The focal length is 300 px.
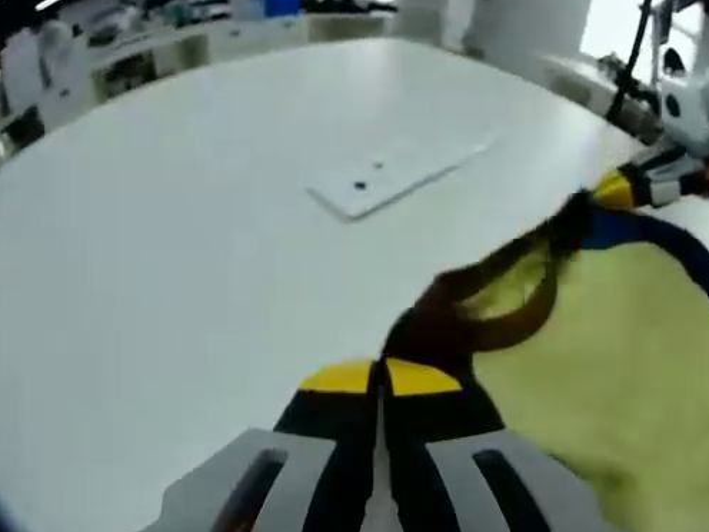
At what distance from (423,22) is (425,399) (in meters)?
3.025

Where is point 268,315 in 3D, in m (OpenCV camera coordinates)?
(-0.046, 0.027, 0.156)

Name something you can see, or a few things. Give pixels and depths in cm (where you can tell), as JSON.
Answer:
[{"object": "large white table", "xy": [165, 226], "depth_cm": 19.3}, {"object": "yellow garment", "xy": [622, 382]}]

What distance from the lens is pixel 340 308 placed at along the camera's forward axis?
161mm

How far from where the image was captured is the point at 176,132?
0.960 feet

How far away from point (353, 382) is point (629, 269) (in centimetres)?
24.2

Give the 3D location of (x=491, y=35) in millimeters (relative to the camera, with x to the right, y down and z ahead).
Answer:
(1912, -3247, 3071)

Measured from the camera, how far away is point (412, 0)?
113.01 inches

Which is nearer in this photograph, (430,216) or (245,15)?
(430,216)

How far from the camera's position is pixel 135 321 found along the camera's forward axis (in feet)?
0.469

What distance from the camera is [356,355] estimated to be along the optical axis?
5.67 inches

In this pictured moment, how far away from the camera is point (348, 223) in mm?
203

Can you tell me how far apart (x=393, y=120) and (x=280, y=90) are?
0.614 ft

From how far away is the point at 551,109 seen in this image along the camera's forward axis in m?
0.450

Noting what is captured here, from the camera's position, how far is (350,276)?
17.5 cm

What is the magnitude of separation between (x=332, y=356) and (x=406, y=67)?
58.5 cm

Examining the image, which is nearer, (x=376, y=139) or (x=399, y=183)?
(x=399, y=183)

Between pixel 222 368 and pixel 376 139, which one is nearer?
pixel 222 368
